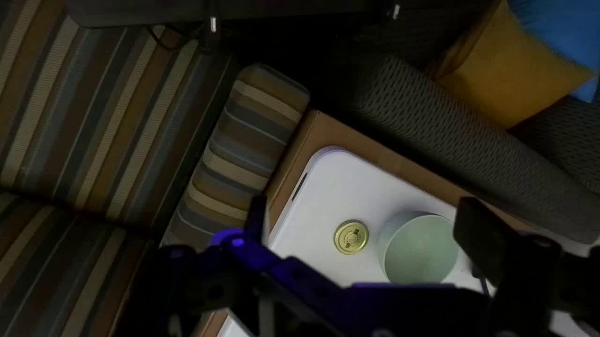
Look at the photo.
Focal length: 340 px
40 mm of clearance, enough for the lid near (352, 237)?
no
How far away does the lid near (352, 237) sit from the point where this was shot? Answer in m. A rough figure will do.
0.64 m
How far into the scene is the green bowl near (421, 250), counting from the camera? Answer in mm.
665 mm
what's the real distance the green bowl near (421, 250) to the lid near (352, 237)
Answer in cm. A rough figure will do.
14 cm
